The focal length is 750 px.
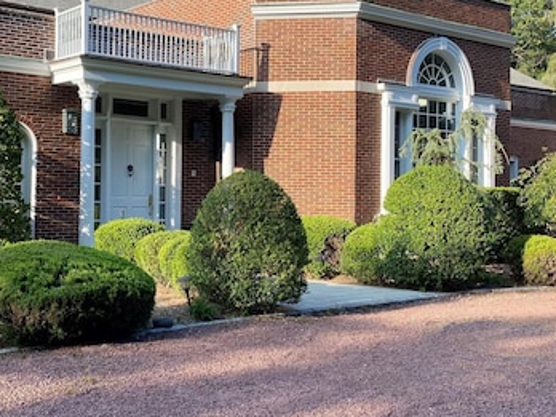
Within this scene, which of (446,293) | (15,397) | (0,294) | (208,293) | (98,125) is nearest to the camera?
(15,397)

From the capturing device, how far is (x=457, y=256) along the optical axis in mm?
11148

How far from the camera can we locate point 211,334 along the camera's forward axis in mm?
7637

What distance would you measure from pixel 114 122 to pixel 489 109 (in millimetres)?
8322

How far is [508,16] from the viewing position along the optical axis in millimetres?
17833

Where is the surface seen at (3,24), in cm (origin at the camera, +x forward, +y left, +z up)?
(1200, 454, 305)

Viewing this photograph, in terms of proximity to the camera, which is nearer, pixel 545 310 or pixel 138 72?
pixel 545 310

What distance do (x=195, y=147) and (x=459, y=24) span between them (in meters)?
6.18

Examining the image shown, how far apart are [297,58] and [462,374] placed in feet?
30.7

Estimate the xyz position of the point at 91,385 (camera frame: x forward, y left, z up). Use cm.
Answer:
(551, 137, -131)

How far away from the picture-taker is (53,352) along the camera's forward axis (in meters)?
6.49

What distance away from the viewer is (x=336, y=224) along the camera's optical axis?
1310cm

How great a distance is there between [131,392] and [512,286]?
8375mm

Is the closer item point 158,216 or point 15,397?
point 15,397

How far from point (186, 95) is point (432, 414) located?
32.7 feet

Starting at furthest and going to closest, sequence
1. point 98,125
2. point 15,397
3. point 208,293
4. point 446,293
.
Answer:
point 98,125 → point 446,293 → point 208,293 → point 15,397

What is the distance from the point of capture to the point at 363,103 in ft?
47.6

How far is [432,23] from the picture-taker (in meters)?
15.6

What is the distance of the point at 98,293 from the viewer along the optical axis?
6.56 m

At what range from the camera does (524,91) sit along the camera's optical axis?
22045mm

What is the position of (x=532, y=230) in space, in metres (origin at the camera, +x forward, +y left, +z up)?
(13.70, -4.37, -0.37)

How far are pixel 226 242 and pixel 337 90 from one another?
6679 mm

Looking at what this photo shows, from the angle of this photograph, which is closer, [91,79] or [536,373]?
[536,373]
